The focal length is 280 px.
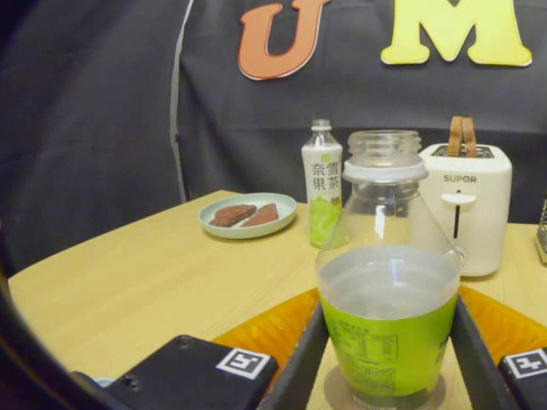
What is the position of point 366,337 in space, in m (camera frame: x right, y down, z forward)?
(0.030, 0.060, 0.092)

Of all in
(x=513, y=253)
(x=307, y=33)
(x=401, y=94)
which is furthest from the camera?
(x=307, y=33)

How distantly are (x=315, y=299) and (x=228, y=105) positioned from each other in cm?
76.3

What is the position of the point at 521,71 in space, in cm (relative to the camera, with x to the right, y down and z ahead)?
(43.5, -29.6, 30.6)

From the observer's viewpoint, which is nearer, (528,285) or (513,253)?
(528,285)

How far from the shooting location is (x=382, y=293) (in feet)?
0.289

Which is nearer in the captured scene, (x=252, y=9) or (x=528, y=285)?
(x=528, y=285)

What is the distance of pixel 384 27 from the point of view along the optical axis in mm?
456

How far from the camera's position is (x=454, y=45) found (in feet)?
1.235

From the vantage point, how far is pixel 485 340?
68 millimetres

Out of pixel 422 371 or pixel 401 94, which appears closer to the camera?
pixel 422 371

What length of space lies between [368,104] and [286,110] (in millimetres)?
216

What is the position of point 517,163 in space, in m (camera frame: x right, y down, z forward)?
(0.444, -0.086, 0.366)

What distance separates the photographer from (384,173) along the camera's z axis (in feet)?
0.286

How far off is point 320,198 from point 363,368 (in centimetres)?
30.4

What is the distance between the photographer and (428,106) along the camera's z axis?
17.70 inches

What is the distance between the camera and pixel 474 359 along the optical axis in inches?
2.53

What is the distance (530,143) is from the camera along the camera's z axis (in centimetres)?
33.6

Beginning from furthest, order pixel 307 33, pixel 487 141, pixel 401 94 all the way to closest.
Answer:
pixel 307 33, pixel 401 94, pixel 487 141

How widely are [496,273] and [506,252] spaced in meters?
0.085

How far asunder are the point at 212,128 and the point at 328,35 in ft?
1.510

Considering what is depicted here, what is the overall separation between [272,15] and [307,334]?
845 millimetres

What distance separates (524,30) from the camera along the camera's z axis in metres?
0.266
